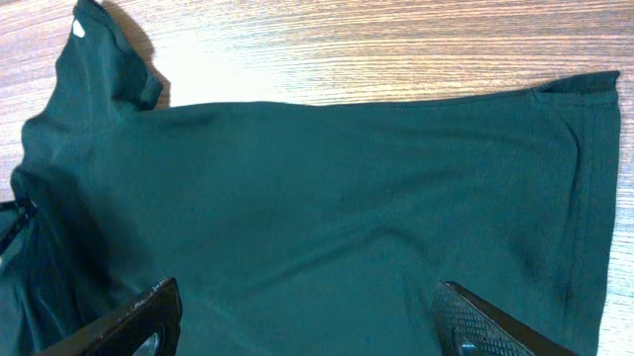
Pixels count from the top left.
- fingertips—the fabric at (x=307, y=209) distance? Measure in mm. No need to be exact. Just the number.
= 169
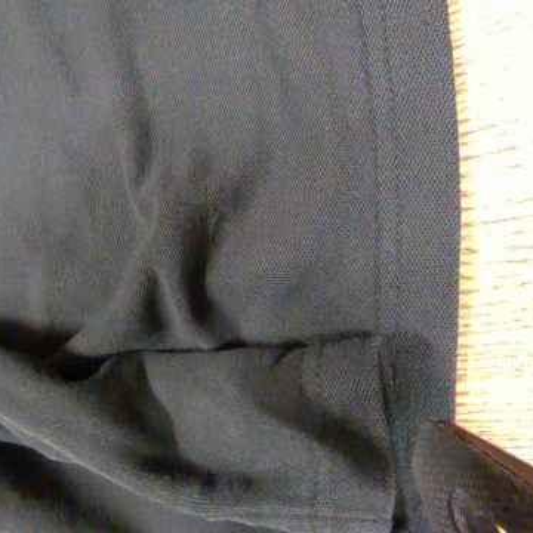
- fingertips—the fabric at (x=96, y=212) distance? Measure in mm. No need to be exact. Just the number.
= 95
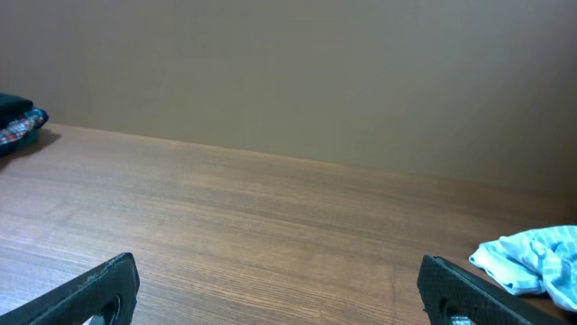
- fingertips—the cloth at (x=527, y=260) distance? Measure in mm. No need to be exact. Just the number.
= 373
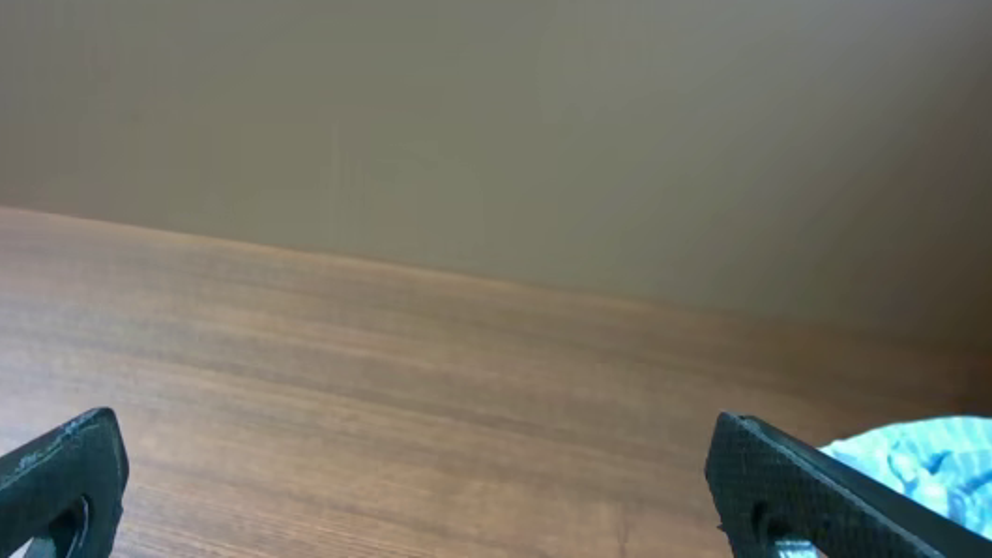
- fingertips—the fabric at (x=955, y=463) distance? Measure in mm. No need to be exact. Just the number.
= 441
